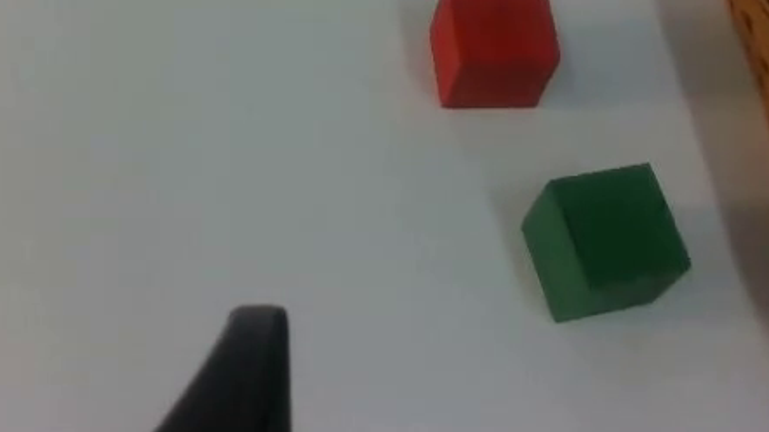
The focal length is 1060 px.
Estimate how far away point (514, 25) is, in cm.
50.8
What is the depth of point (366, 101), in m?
0.535
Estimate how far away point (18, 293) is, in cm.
46.8
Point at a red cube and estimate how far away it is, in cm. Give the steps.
Location: (496, 40)
Opposite edges: (430, 43), (557, 40)
Span in pixels = √((557 - 430)² + (43 - 40)²) = 127 px
Physical span ≈ 6.4 cm
Depth = focal length · physical span / span in pixels = 1060 · 6.4 / 127 = 53.4 cm
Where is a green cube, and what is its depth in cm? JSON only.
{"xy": [608, 241], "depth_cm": 45.7}
